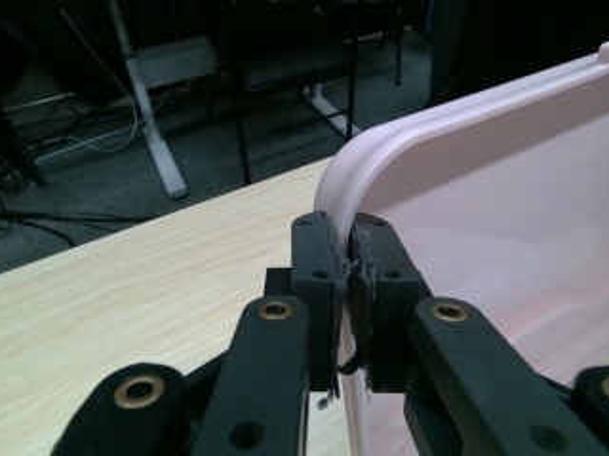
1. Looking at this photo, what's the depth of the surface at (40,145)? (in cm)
177.4 cm
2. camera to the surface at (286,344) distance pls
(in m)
0.063 m
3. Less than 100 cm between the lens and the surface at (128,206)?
no
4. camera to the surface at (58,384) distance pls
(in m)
0.348 m
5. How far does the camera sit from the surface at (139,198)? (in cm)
151.1 cm
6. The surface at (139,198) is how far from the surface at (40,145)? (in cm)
64.7 cm
